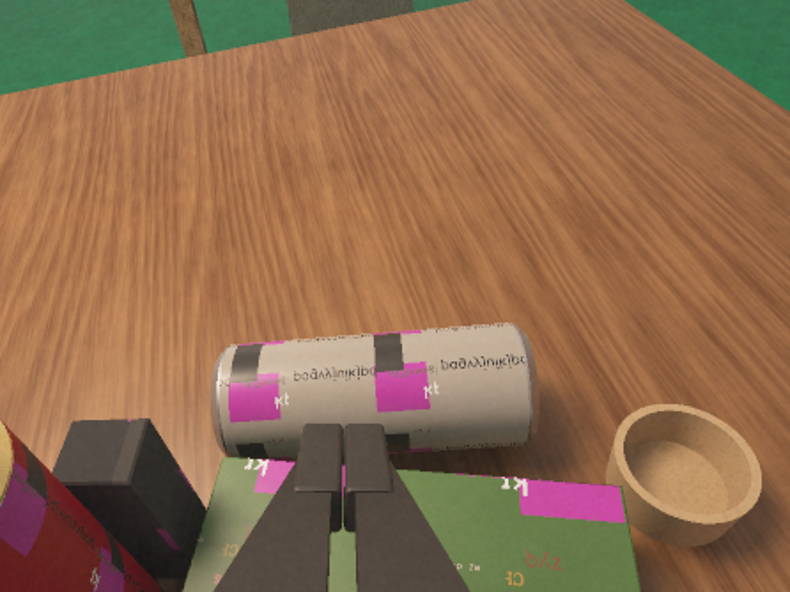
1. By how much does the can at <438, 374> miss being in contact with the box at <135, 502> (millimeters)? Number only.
20
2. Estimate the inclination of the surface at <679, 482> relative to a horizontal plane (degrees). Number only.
0
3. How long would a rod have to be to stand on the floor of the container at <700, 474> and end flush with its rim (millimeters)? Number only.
21
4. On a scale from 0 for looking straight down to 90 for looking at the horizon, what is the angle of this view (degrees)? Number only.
44
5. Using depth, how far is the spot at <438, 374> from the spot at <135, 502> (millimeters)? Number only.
121
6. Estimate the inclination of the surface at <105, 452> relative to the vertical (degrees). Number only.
90
